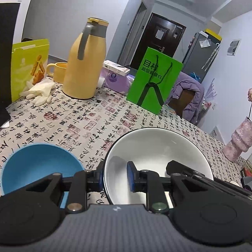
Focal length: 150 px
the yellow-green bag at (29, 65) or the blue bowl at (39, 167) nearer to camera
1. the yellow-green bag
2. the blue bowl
2.
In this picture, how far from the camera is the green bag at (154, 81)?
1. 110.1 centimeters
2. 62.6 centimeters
2.
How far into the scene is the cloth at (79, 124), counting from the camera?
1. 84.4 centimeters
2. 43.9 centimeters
2.
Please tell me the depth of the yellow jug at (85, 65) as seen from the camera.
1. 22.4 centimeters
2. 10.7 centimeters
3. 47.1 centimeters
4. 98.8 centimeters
3.
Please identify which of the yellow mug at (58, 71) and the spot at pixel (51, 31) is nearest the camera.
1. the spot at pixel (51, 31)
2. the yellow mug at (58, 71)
2.
